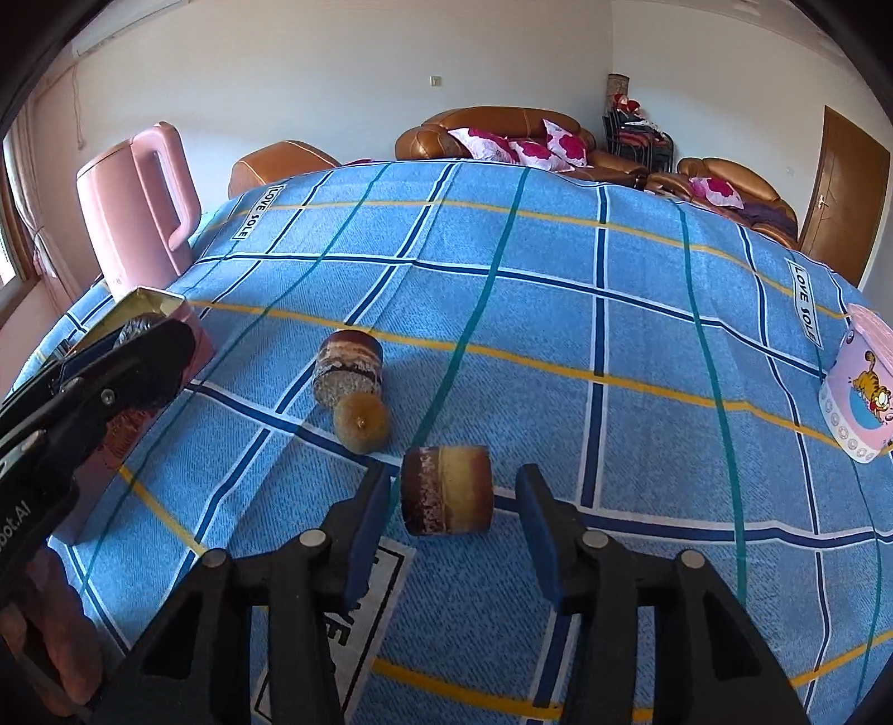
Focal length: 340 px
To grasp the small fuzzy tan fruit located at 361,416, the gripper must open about 2.4 cm.
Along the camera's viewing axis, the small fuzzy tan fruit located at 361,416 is 13.9 cm out.
